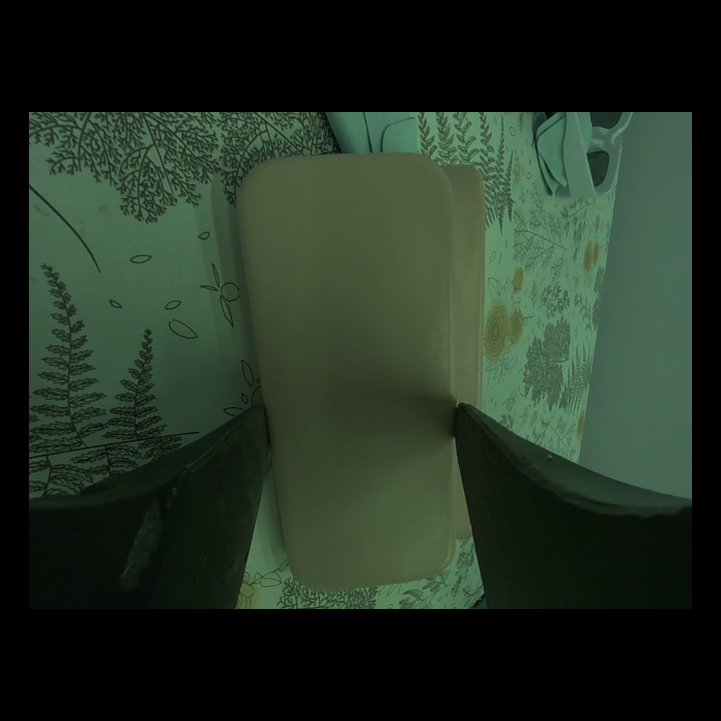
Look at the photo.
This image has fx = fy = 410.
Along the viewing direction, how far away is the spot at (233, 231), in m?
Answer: 0.135 m.
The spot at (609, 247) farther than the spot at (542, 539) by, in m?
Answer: 0.525 m.
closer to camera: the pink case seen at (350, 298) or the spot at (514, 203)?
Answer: The pink case seen at (350, 298).
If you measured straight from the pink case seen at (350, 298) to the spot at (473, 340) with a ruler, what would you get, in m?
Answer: 0.050 m.
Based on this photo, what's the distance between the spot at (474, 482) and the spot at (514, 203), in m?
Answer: 0.258 m.
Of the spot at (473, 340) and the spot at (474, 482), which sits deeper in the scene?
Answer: The spot at (473, 340).
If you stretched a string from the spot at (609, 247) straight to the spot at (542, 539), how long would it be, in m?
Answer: 0.656 m.
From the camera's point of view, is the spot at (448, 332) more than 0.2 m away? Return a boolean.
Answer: False
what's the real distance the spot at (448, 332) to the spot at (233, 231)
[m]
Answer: 0.079 m.
